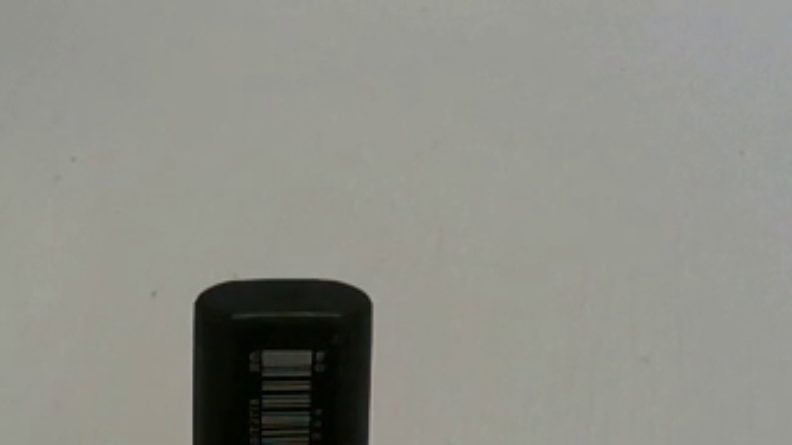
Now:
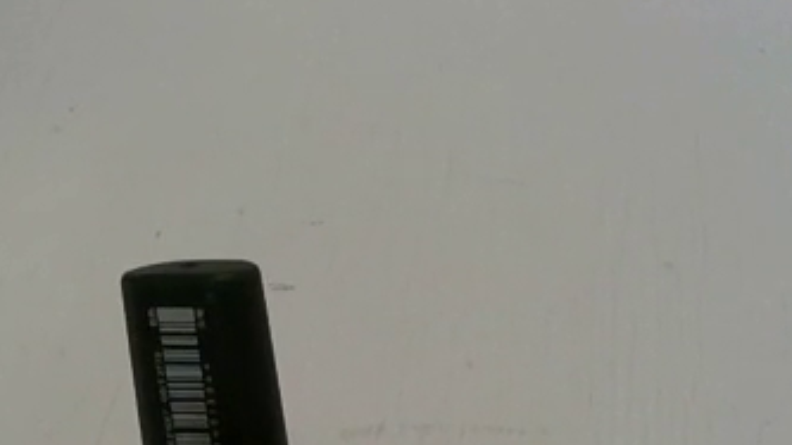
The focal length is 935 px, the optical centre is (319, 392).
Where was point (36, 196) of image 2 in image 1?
[35, 246]
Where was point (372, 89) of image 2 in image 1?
[369, 161]
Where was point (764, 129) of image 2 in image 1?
[740, 230]
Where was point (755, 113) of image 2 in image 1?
[732, 213]
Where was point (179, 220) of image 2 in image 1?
[175, 280]
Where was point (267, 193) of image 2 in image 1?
[262, 260]
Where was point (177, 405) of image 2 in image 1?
moved
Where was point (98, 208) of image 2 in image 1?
[96, 262]
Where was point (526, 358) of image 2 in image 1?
[505, 443]
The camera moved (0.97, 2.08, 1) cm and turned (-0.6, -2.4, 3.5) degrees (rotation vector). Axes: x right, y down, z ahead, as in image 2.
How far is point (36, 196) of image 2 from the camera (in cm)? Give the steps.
Same point in image 1: (35, 246)
Lens distortion: small
Without the rotation = (35, 246) rotated by (0.6, 2.4, -3.5) degrees = (68, 254)
Shift in y = 254 - 196 = 58 px
Pixels from centre = 254 - 392 = -138 px
Depth = (focal length * move down - pixels from centre * move ahead) / shift = (935 * 2.08 - (-138) * 1) / 58 = (1944.8 - (-138)) / 58 = 2082.8 / 58 = 35.9 cm
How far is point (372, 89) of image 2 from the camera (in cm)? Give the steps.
Same point in image 1: (369, 161)
Lens distortion: small
Without the rotation = (369, 161) rotated by (0.6, 2.4, -3.5) degrees = (394, 146)
Shift in y = 146 - 89 = 57 px
Pixels from centre = 146 - 392 = -246 px
Depth = (focal length * move down - pixels from centre * move ahead) / shift = (935 * 2.08 - (-246) * 1) / 57 = (1944.8 - (-246)) / 57 = 2190.8 / 57 = 38.4 cm
